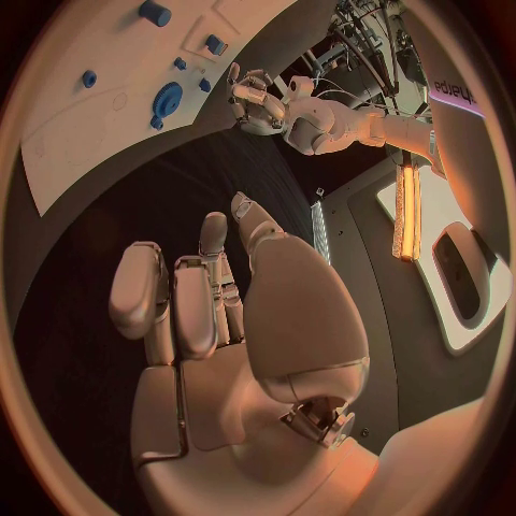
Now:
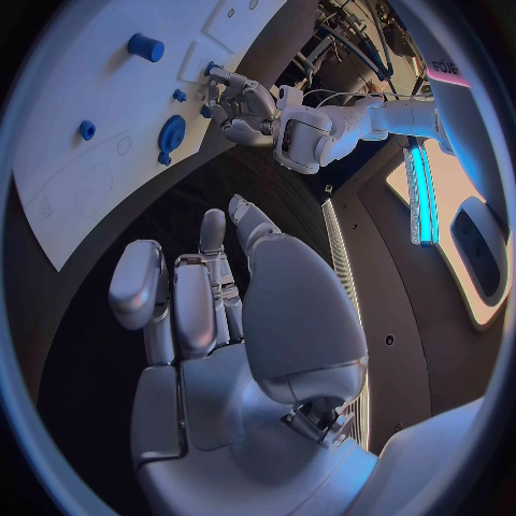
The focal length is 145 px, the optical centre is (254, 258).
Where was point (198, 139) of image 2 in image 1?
[193, 111]
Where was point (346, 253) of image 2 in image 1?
[329, 256]
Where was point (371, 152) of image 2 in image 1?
[367, 164]
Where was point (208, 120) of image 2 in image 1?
[206, 94]
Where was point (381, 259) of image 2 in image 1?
[362, 269]
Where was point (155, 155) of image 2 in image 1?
[148, 117]
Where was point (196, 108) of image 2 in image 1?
[195, 79]
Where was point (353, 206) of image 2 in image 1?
[341, 213]
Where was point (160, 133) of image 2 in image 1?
[156, 97]
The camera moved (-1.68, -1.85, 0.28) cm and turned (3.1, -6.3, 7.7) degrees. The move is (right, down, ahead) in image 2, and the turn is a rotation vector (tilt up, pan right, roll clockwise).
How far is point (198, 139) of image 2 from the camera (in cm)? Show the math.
Match in image 1: (193, 111)
Lens distortion: too large to triangulate
Depth ~ 31.3 cm
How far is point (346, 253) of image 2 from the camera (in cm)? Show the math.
Match in image 1: (329, 256)
Lens distortion: too large to triangulate
Depth ~ 183.3 cm
